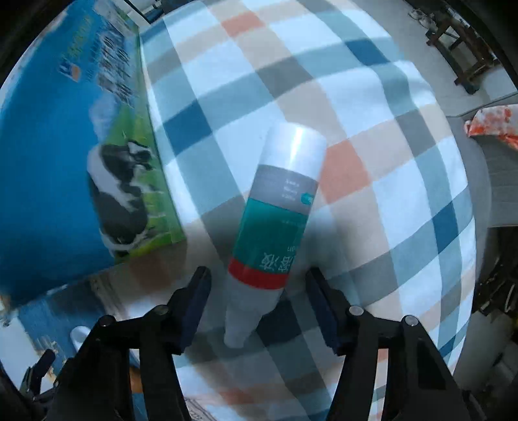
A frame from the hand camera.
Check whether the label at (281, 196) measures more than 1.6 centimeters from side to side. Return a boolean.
true
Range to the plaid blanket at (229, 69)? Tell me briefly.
Depth: 11.8 centimeters.
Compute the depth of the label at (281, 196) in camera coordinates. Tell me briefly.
Roughly 9.5 centimeters.
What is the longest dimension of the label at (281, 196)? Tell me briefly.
Roughly 6.1 centimeters.
